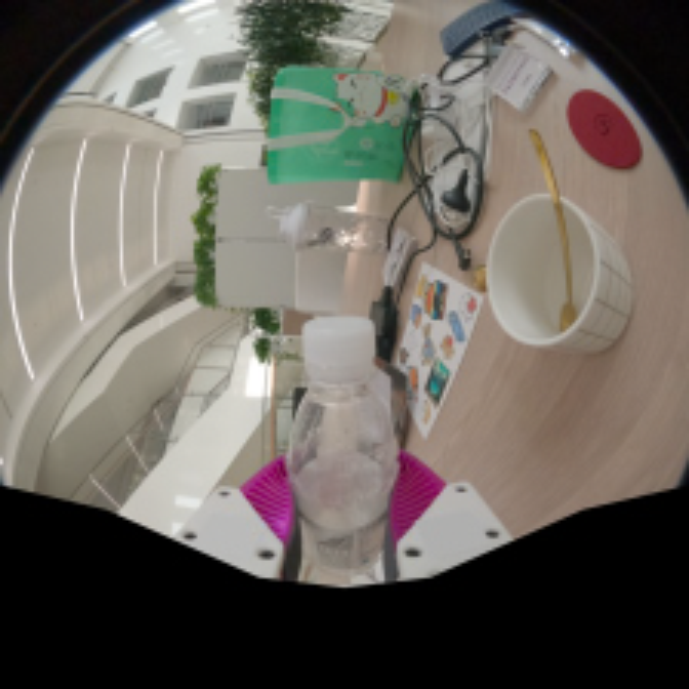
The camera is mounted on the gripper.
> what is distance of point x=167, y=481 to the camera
about 2390 mm
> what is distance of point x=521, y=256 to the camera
about 134 mm
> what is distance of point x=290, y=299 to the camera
about 2875 mm
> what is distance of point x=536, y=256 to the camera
about 132 mm
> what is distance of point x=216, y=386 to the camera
about 4762 mm
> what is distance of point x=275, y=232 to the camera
about 2471 mm
